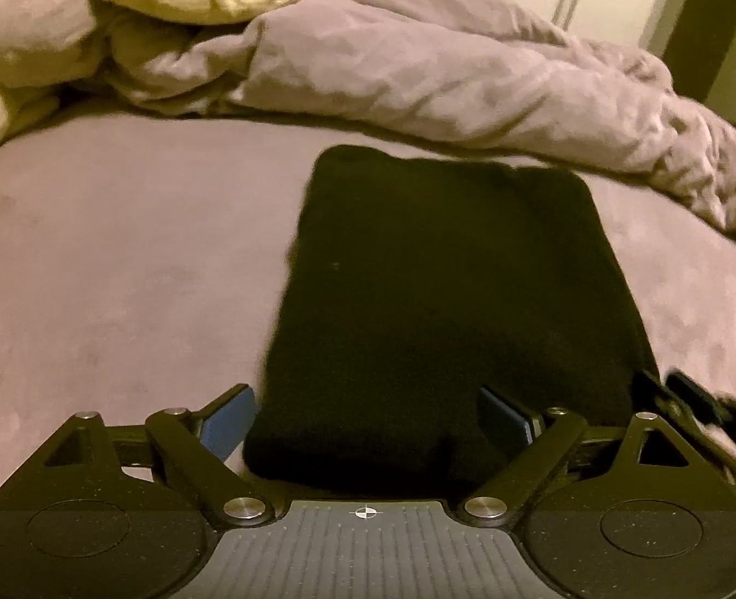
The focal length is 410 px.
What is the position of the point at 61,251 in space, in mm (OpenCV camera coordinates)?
(-275, -42, 288)

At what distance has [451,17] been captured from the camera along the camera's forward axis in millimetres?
635

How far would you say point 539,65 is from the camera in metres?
0.47

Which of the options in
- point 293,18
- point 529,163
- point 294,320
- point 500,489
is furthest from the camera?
point 529,163

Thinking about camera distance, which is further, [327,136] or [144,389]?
[327,136]

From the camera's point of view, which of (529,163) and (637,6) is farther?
(637,6)

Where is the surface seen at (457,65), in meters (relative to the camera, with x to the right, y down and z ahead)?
(0.116, -0.301, 0.456)

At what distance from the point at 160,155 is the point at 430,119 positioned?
1.079 feet

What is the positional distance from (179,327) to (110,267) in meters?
0.09

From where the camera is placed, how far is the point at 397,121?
473 mm

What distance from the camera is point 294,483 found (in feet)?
0.63

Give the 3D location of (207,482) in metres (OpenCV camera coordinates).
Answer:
(-0.030, 0.035, 0.068)

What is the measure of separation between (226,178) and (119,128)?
0.692 feet

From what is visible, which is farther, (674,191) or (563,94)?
(674,191)

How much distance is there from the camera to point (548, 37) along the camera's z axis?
2.191 feet

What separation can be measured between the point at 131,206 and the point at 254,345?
0.677ft

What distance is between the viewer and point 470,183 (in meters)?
0.34

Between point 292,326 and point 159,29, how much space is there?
1.555 feet

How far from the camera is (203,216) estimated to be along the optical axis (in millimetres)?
346

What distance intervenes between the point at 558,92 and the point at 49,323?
62.9 centimetres

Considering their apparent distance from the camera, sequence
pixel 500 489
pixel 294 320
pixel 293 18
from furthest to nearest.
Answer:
pixel 293 18 > pixel 294 320 > pixel 500 489

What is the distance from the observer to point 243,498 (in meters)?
0.06

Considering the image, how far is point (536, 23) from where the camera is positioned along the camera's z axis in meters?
0.65
